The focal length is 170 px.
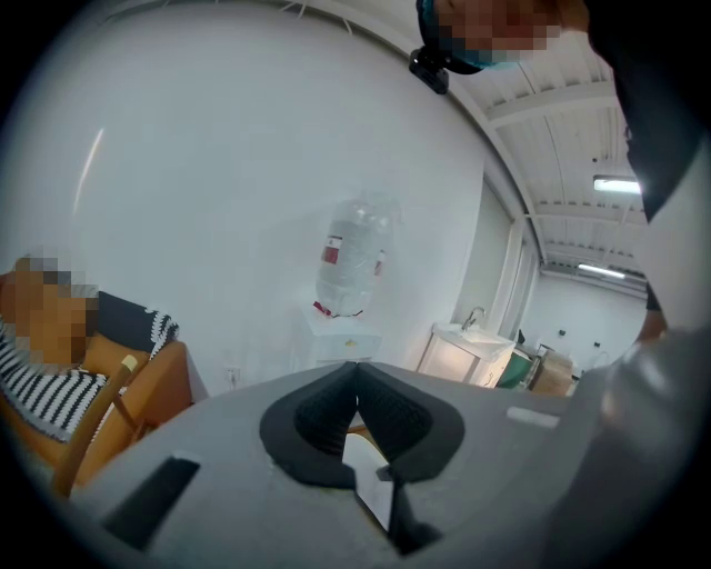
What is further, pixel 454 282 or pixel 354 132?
pixel 454 282

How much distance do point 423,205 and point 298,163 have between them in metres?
0.772

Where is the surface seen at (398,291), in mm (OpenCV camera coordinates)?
(256, 62, 1010)

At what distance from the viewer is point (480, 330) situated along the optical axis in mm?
1636

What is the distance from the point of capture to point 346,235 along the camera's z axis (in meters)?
0.574

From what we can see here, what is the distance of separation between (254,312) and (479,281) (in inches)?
92.60

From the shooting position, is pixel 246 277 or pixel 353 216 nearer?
pixel 353 216

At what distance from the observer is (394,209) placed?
24.94 inches

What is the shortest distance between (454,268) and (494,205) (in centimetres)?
159.9

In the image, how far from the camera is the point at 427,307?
1.178 m

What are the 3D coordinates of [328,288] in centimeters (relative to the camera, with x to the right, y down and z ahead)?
(-10.2, 2.5, 60.3)

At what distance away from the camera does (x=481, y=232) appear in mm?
1709

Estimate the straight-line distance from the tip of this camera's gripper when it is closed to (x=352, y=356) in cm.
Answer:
54.3

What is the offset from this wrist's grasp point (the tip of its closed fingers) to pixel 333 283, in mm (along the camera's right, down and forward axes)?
(-88, -45, 482)

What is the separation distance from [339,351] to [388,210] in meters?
0.560

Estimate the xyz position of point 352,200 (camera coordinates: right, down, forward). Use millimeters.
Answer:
(-14, -300, 584)

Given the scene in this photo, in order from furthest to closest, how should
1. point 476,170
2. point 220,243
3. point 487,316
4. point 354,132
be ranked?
point 487,316, point 476,170, point 354,132, point 220,243

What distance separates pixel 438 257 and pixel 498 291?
7.290ft

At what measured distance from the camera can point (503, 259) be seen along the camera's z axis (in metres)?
2.294

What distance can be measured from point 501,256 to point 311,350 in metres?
3.068

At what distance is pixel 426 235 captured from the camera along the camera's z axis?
3.384 ft

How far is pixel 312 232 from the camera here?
28.85 inches

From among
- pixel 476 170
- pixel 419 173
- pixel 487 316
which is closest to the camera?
pixel 419 173

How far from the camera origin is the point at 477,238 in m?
1.660

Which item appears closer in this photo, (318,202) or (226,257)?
(226,257)

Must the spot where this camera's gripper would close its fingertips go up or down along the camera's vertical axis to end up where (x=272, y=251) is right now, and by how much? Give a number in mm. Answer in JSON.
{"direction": "up", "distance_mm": 183}

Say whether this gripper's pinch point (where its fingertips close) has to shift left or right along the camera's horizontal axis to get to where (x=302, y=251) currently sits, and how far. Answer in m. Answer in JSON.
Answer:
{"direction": "left", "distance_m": 0.250}
